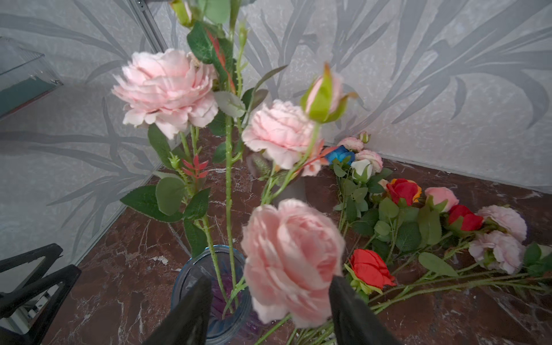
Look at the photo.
**Drag the pink bloom at (165, 85) horizontally toward the nearest side edge of the frame. Which of its sides is at the front, left or right?**
left

**Scanning this photo from top to bottom, which of the pink bloom at (165, 85) or the red rose at (369, 266) do you reach last?**
the red rose

**For someone being photographed and looking back at this camera, is the red bloom at (403, 188) on their right or left?**
left

**To slide the red rose at (369, 266) toward the pink bloom at (165, 85), which way should I push it, left or right, from the camera's view?**
left

**In the OpenGL convention, where the camera looks down the negative z axis, which object has a z value nearer to zero, the red bloom at (403, 188) or the pink bloom at (165, 85)?**
the pink bloom

**To centre the red rose at (369, 266) in a zoomed-in view, which direction should the view window pan, right or left?**
right

